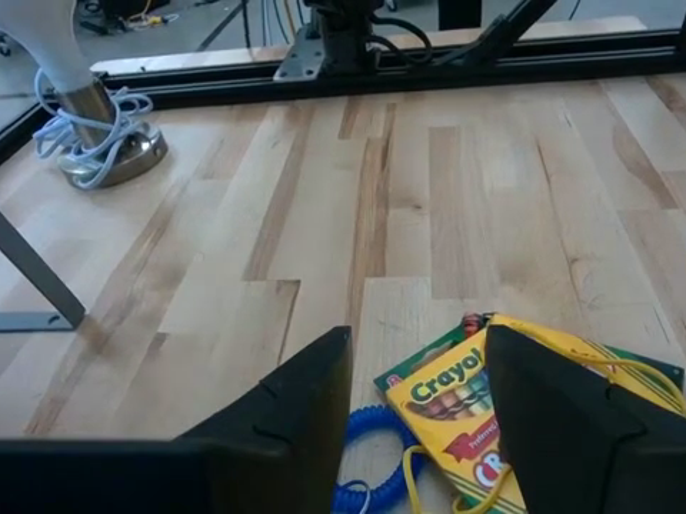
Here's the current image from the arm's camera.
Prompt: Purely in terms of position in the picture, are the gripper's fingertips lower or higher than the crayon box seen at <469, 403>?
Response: higher

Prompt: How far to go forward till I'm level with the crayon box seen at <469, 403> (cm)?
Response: around 8.3 cm

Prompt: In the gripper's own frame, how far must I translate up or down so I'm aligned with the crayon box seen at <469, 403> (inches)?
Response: 3.1 in down

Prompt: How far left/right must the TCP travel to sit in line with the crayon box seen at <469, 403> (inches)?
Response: 1.2 in to the right

